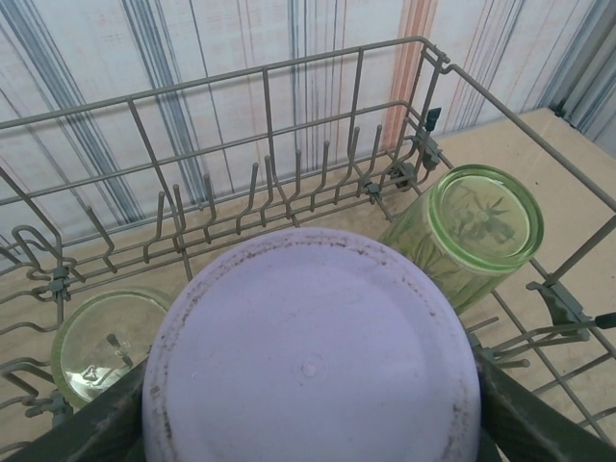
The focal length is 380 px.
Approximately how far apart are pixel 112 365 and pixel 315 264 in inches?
5.51

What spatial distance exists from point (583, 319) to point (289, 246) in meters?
0.27

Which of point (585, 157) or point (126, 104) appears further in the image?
point (585, 157)

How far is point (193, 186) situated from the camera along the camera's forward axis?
437 millimetres

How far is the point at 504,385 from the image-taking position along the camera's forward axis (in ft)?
0.22

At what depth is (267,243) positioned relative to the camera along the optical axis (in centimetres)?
8.1

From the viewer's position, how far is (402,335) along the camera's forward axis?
2.81 inches

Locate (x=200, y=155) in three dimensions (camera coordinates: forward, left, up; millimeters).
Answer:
(373, 103, 73)

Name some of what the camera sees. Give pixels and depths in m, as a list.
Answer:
- yellow-green cup (476, 231): 0.186 m
- lavender cup (309, 356): 0.069 m

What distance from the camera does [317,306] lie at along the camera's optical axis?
0.241 feet

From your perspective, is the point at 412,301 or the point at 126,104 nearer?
the point at 412,301

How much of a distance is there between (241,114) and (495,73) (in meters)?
0.34

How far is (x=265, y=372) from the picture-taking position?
67 millimetres

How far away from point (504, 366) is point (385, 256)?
30.1cm

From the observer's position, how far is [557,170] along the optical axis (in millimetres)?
465

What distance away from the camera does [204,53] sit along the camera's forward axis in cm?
33.9

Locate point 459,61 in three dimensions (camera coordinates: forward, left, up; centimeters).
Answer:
(45.4, -19.0, 20.5)

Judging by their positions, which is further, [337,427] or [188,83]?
[188,83]
